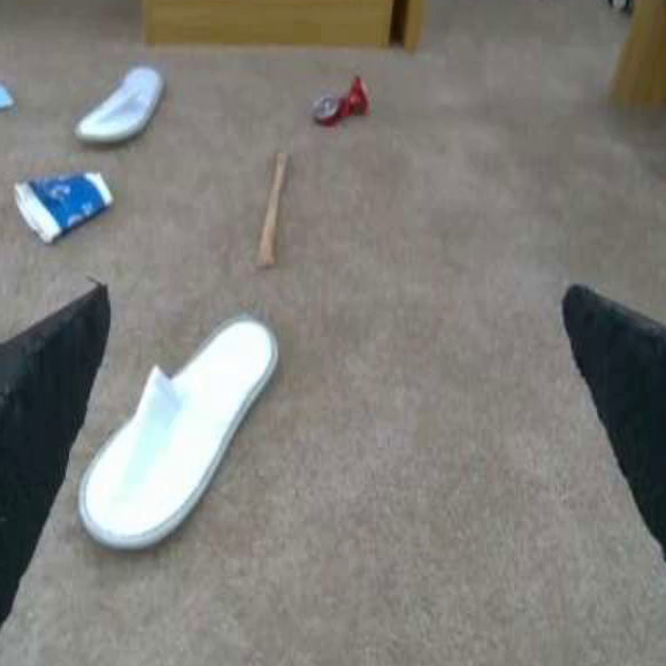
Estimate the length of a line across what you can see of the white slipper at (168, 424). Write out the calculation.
Real span ≈ 9.2 cm
Edges: (139, 405), (221, 459)
Span in the image = √((221 - 139)² + (459 - 405)²) = 98 px
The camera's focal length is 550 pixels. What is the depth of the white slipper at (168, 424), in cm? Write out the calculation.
Depth = focal length · real span / span in the image = 550 · 9.2 / 98 = 51.6 cm
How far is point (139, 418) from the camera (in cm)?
55.2
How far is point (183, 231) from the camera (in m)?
0.807
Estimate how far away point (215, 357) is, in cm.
62.2
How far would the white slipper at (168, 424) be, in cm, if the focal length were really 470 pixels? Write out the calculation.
Depth = focal length · real span / span in the image = 470 · 9.2 / 98 = 44.1 cm
